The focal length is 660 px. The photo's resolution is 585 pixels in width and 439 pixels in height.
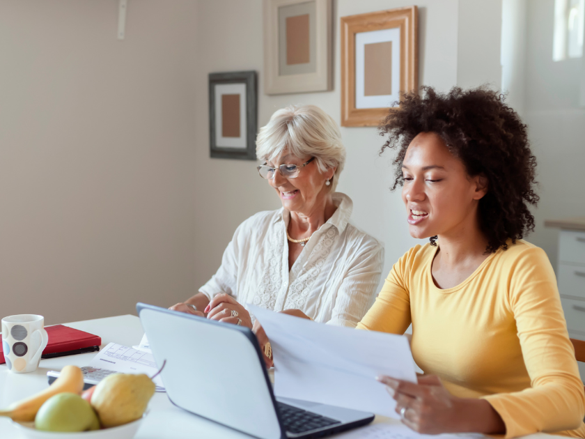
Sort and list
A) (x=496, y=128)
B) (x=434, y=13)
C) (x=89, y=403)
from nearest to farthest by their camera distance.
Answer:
(x=89, y=403) < (x=496, y=128) < (x=434, y=13)

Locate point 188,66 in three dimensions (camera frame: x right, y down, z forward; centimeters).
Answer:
(-56, -82, 349)

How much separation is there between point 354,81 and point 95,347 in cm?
175

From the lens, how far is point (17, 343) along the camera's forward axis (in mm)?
1335

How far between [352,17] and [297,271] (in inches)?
53.4

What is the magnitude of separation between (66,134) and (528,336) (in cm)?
240

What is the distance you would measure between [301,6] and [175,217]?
50.3 inches

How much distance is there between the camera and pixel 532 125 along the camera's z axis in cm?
382

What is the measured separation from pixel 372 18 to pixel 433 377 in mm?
2031

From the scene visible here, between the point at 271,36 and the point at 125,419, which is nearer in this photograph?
the point at 125,419

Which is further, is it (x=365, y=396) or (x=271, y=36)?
(x=271, y=36)

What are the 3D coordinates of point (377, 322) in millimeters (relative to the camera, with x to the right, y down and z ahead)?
(189, 230, 1462)

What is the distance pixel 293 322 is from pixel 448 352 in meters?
0.49

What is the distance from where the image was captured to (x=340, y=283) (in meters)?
1.83

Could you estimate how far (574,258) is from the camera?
3202mm

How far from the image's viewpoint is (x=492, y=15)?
2.64 metres

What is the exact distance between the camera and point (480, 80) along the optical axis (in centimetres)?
264

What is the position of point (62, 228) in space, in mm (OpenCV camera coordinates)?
(-1061, 40, 3001)

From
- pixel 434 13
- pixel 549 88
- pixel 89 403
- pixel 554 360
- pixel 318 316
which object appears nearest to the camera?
pixel 89 403

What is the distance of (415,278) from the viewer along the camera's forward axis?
1452 mm

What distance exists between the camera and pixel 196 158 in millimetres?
3592

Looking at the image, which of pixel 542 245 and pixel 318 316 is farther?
pixel 542 245

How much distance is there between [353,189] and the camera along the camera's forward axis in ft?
9.66
